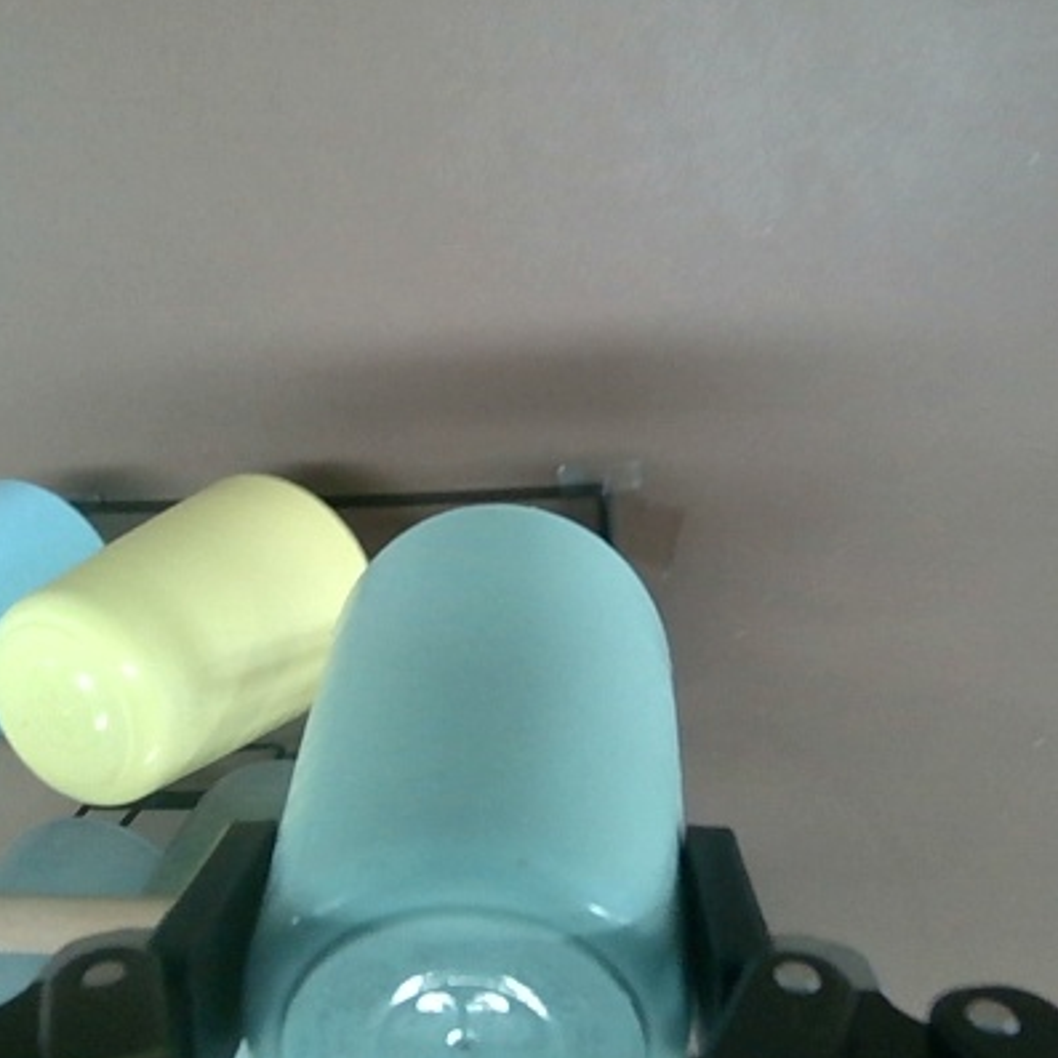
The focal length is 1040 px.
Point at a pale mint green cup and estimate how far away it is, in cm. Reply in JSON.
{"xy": [475, 790], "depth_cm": 13.6}
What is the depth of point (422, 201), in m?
0.363
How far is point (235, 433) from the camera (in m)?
0.393
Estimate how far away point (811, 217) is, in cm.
35.1
